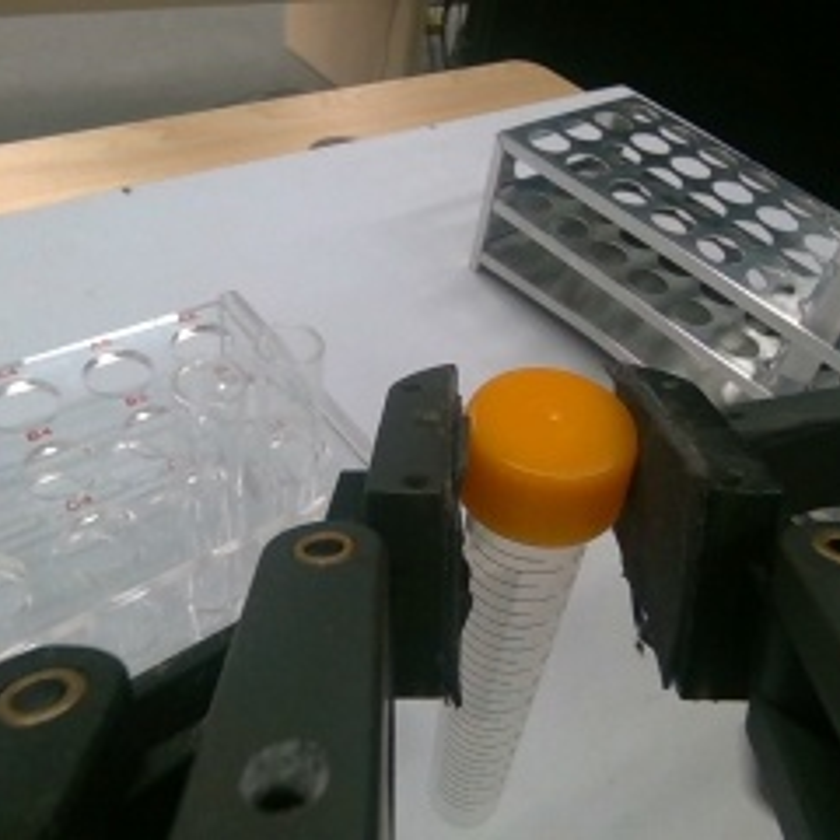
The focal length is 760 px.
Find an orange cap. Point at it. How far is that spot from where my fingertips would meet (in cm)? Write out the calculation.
Where the fingertips would meet: at (525, 433), depth ~ 11.2 cm
Orange cap: at (554, 446), depth ~ 8.5 cm
Ahead = object depth - fingertip depth = 8.5 - 11.2 = -2.7 cm
Right of the fingertips ~ 0.1 cm
Down from the fingertips ~ 0.1 cm
Straight-line distance = sqrt(ahead**2 + right**2 + down**2) = sqrt((-2.7)**2 + 0.1**2 + 0.1**2) = 2.7 cm
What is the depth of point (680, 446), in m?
0.073
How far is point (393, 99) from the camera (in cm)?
55.0
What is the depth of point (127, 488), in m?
0.175
